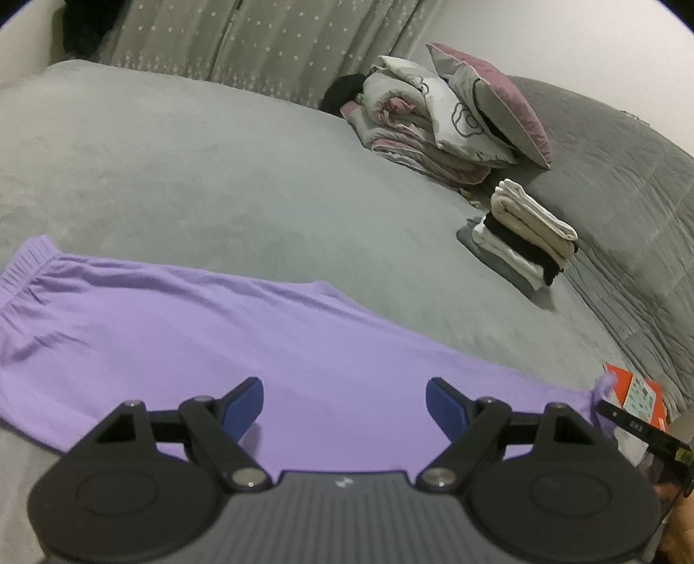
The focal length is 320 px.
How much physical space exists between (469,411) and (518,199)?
55.2 cm

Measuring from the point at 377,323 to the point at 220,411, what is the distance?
20.1 centimetres

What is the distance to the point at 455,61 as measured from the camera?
901 mm

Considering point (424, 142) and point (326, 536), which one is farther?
point (424, 142)

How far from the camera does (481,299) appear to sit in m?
0.44

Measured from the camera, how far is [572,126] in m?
0.83

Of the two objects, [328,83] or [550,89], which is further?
[328,83]

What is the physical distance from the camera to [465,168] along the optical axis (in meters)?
1.02

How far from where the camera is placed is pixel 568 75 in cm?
87.0

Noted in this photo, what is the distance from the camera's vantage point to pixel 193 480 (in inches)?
2.08

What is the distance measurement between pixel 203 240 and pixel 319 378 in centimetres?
16.6

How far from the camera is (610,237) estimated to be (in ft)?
2.20

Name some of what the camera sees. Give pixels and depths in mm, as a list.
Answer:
- pink pillow (489, 104): 770 mm
- lilac garment (182, 329): 189 mm

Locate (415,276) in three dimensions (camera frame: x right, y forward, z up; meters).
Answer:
(0.087, 0.395, 0.033)

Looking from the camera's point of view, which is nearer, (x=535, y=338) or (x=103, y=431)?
(x=103, y=431)

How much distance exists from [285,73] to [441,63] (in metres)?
1.47

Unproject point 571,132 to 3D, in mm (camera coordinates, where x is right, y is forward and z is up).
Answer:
(823, 839, 618)

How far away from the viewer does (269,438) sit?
163 millimetres
